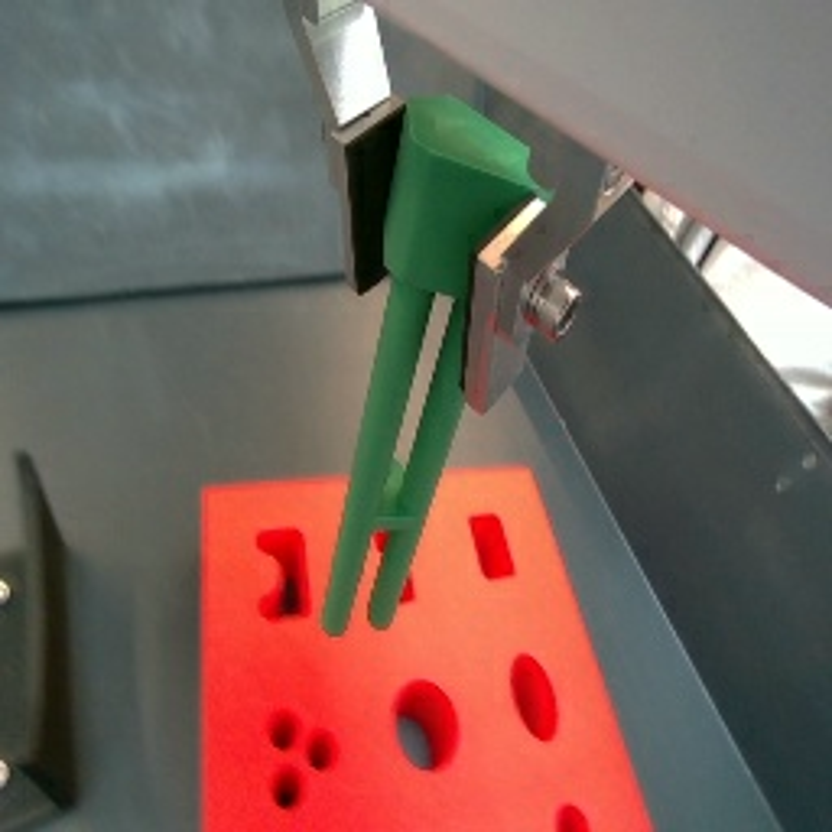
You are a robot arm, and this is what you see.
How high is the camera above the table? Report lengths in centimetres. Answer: 32.8
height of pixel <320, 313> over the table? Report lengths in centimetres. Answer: 0.0
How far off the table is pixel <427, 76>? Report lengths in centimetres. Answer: 10.7
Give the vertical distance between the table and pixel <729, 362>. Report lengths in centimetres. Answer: 12.9
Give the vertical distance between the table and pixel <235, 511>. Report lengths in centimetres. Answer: 5.0
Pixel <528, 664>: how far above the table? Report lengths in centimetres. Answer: 4.3
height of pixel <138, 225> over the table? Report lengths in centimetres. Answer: 3.5
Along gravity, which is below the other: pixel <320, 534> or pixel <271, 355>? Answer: pixel <271, 355>
